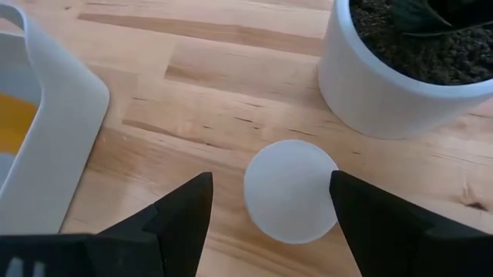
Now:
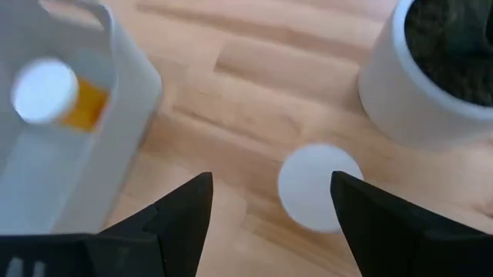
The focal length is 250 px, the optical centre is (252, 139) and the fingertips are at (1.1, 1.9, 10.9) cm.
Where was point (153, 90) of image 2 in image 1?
[98, 103]
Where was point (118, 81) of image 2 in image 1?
[44, 93]
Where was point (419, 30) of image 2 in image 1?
[366, 9]
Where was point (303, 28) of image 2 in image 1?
[255, 25]
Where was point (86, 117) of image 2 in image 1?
[13, 136]
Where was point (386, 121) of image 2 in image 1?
[349, 113]
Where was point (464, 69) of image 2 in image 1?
[417, 46]
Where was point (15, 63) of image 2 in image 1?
out of view
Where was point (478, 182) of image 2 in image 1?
[453, 170]
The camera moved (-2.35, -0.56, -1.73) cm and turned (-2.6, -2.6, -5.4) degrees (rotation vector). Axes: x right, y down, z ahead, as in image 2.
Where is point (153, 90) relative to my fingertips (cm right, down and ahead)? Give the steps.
In image 1: (98, 103)
Lens distortion: small
Without the rotation = (98, 103) rotated by (2.6, 2.6, 5.4) degrees = (116, 79)
Disparity in x = 116 - 153 = -37 px
Pixels from centre = 116 - 252 = -136 px
Depth = (focal length * move right - pixels from centre * move ahead) / disparity = (250 * (-2.35) - (-136) * (-1.73)) / (-37) = (-587.5 - 235.28) / (-37) = -822.78 / (-37) = 22.2 cm
Right of the camera = (x - centre x) * depth / focal length = (153 - 252) * 22.2 / 250 = -8.8 cm
Down from the camera = (y - centre y) * depth / focal length = (90 - 139) * 22.2 / 250 = -4.4 cm
Offset = (right, down, depth) - fingertips = (-8.8, -4.4, 22.2) - (1.1, 1.9, 10.9) = (-9.9, -6.3, 11.3) cm
Is that point where the fingertips would close? no
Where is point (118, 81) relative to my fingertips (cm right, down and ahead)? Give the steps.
In image 1: (44, 93)
Lens distortion: small
Without the rotation = (44, 93) rotated by (2.6, 2.6, 5.4) degrees = (66, 65)
Disparity in x = 66 - 118 = -52 px
Pixels from centre = 66 - 252 = -186 px
Depth = (focal length * move right - pixels from centre * move ahead) / disparity = (250 * (-2.35) - (-186) * (-1.73)) / (-52) = (-587.5 - 321.78) / (-52) = -909.28 / (-52) = 17.5 cm
Right of the camera = (x - centre x) * depth / focal length = (118 - 252) * 17.5 / 250 = -9.4 cm
Down from the camera = (y - centre y) * depth / focal length = (81 - 139) * 17.5 / 250 = -4.1 cm
Offset = (right, down, depth) - fingertips = (-9.4, -4.1, 17.5) - (1.1, 1.9, 10.9) = (-10.5, -6.0, 6.6) cm
Is that point where the fingertips would close? no
